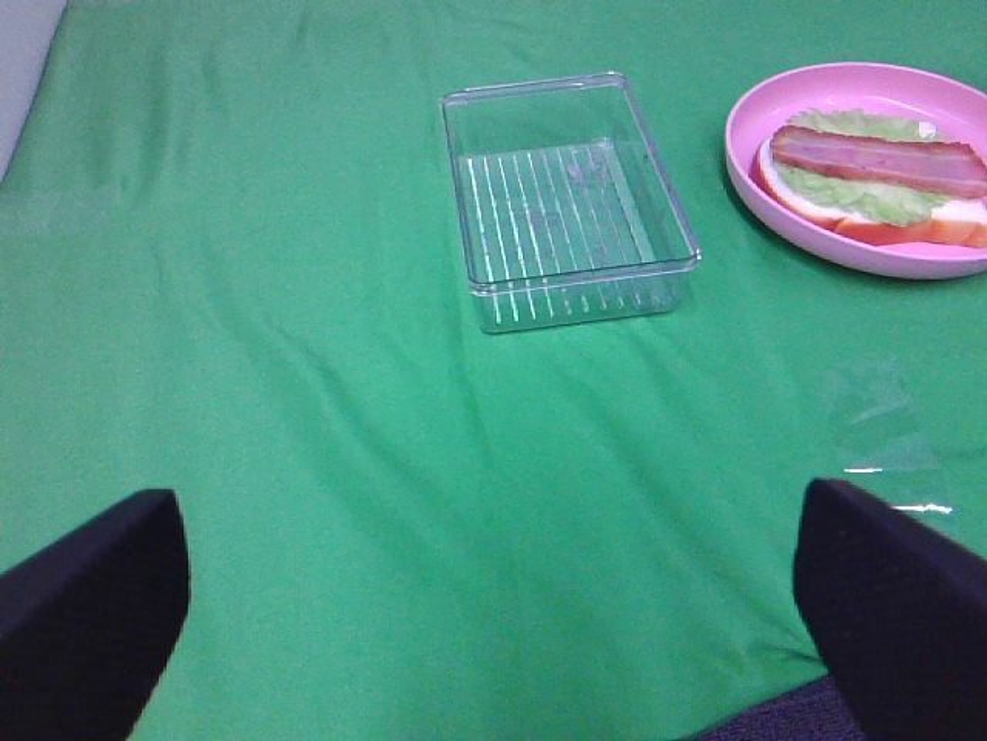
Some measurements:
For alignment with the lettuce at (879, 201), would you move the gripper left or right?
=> Right
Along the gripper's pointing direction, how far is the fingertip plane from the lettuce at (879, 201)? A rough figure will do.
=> 37 cm
